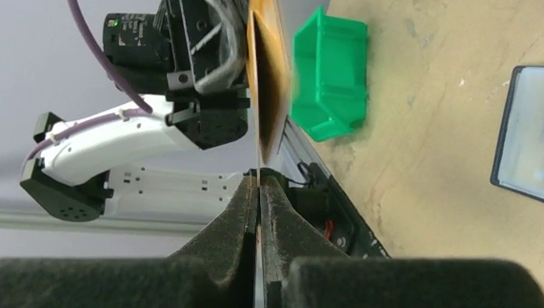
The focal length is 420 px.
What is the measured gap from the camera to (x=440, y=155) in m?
0.44

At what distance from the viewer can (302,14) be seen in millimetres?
819

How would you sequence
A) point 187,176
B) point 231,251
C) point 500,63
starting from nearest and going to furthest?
point 231,251 → point 500,63 → point 187,176

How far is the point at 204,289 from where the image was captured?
0.04m

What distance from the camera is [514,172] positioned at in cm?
34.0

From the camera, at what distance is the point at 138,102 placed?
380 millimetres

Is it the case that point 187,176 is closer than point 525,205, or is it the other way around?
point 525,205

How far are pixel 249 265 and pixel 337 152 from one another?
0.62m

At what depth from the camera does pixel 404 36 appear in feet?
1.71

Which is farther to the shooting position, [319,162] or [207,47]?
[319,162]

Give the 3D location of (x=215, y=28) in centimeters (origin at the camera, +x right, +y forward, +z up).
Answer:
(-3.1, 22.2, 6.8)

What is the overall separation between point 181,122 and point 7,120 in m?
0.58

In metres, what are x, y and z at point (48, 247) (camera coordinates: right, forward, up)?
(-0.536, 0.979, -0.223)

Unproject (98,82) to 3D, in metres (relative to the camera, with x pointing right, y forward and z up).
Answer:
(-0.335, 0.786, 0.138)

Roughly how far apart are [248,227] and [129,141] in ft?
1.18

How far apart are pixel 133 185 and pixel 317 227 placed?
287 mm

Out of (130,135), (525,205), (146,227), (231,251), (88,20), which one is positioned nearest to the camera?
(231,251)

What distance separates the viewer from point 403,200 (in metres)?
0.50

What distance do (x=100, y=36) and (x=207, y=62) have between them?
0.60m

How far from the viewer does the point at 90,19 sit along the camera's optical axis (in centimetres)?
73.5

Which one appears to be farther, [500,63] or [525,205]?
[500,63]

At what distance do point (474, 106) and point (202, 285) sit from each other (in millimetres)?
417

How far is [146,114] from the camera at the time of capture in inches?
16.05
